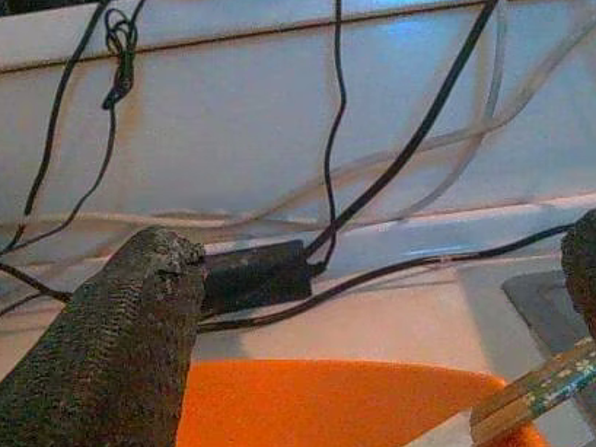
Euclidean distance the spot at 509,242 to the spot at 26,233 (m): 0.397
the spot at 410,198 camera range (m): 0.475
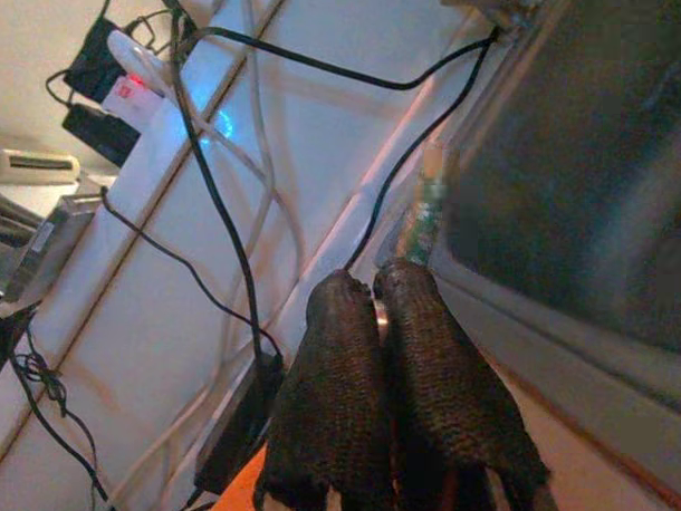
Euclidean distance the spot at 151,377 to the spot at 635,288 (m): 0.450
the spot at 224,6 camera range (m): 0.393
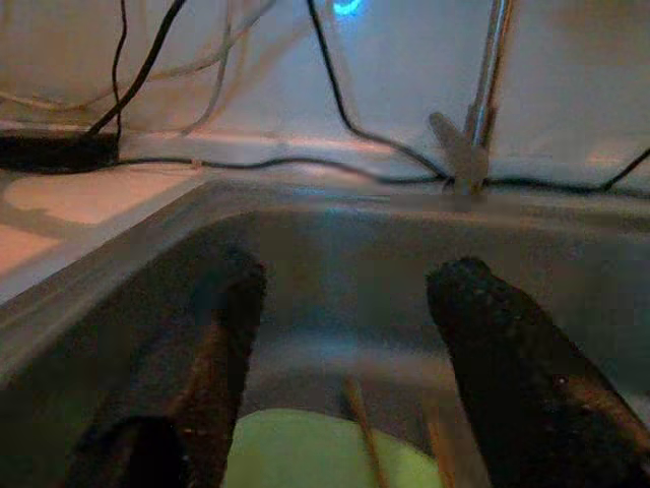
Euclidean distance the spot at 394,27 to the spot at 122,286 (m): 0.346
the spot at 135,15 camera range (m): 0.430
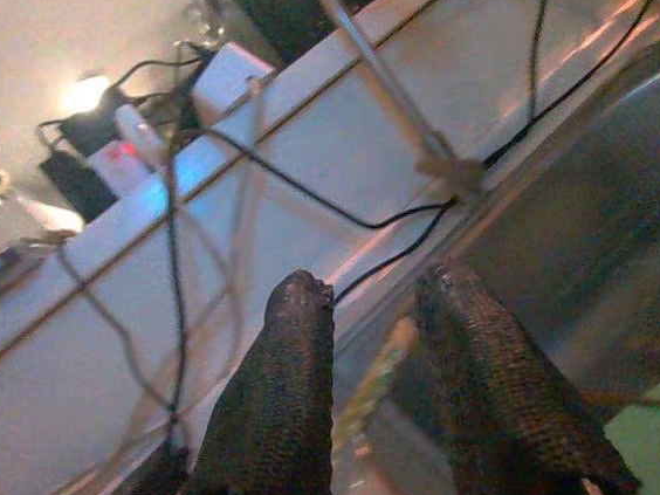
Euclidean distance the spot at 382,2 to the spot at 211,430 (m): 0.535
the spot at 112,315 camera range (m): 0.461
